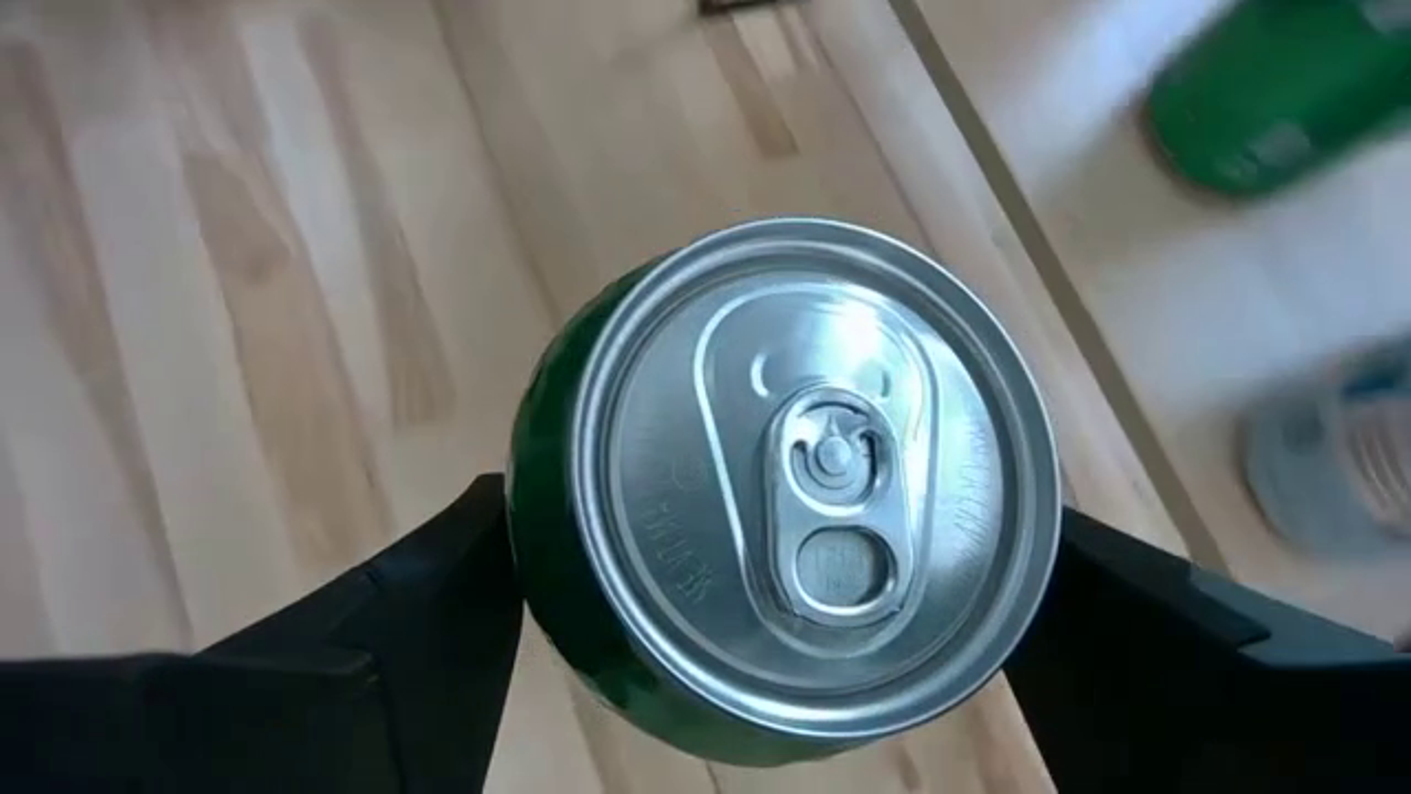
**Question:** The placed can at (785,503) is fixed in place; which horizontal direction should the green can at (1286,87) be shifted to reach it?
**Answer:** Left.

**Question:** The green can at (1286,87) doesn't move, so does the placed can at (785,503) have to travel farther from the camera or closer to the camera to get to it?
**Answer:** Farther.

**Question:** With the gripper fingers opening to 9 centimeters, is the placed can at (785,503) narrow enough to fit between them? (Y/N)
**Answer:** Y.

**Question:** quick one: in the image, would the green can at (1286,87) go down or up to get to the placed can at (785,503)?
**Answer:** Down.

